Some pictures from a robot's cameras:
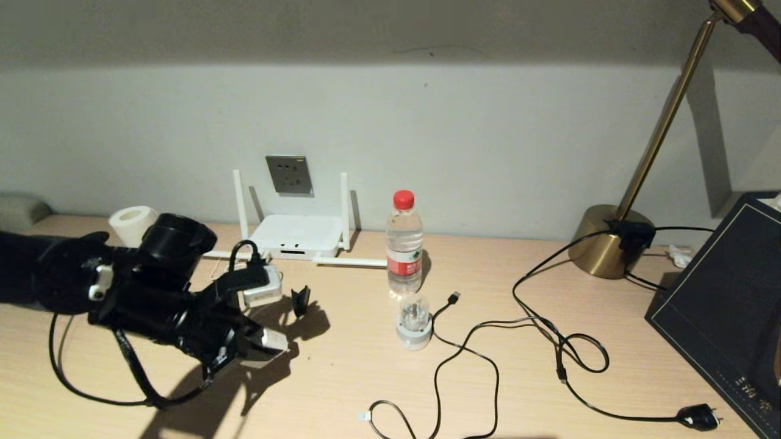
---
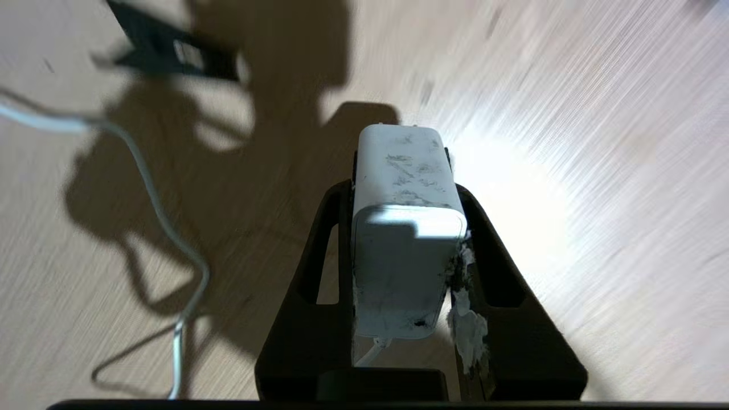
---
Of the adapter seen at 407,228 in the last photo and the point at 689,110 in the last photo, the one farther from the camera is the point at 689,110 in the last photo.
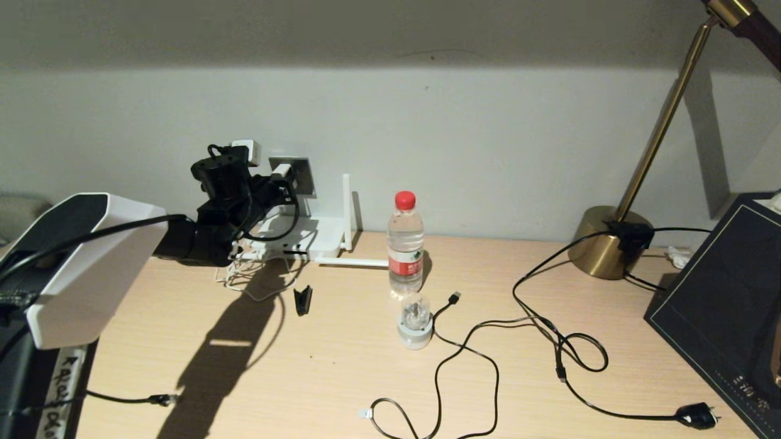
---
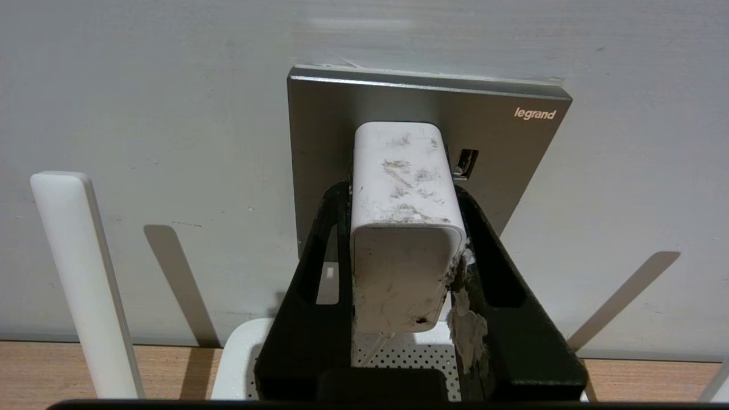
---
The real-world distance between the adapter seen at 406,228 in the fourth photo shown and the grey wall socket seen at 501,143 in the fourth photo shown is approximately six centimetres.
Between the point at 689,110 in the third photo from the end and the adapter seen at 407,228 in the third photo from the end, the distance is sixteen centimetres.
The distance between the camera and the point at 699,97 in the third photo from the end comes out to sixteen centimetres.
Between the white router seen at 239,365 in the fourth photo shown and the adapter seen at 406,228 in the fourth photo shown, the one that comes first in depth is the adapter.
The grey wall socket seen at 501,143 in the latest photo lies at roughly twelve centimetres from the camera.
